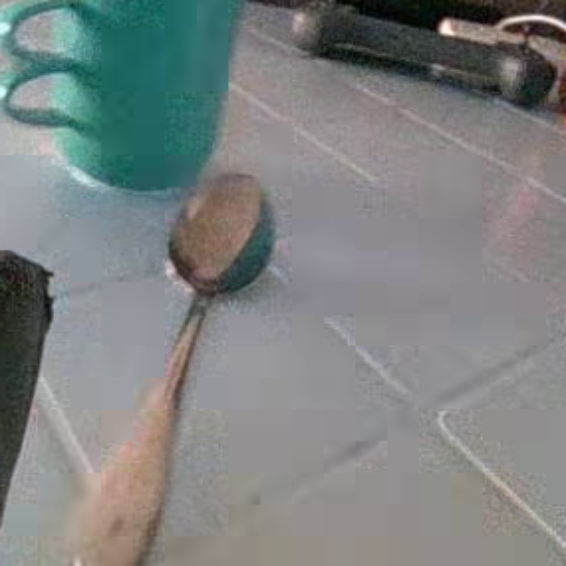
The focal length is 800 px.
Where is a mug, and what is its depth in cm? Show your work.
Location: (145, 22)
Edges: (2, 45), (227, 87)
Apparent span = sqrt((227 - 2)^2 + (87 - 45)^2) = 229 px
Actual span ≈ 9.3 cm
Distance from the camera = focal length * actual span / apparent span = 800 * 9.3 / 229 = 32.5 cm
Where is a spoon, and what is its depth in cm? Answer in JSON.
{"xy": [221, 235], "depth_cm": 30.2}
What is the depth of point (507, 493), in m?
0.226
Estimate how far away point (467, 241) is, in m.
0.374
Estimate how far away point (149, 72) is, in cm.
32.7
